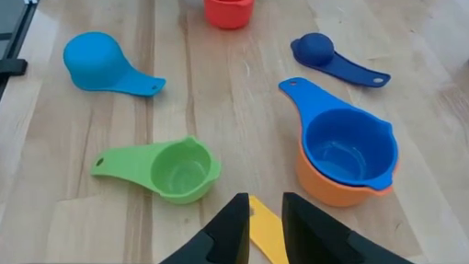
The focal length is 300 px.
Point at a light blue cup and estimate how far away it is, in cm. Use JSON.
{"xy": [94, 60], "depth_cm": 34.0}
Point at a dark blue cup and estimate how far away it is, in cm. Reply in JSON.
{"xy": [314, 47], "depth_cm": 37.3}
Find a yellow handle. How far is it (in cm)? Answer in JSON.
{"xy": [266, 235], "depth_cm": 26.0}
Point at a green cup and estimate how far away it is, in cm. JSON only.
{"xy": [180, 171], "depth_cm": 29.1}
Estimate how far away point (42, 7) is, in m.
0.454
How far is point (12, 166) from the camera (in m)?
0.303
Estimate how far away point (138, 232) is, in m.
0.267
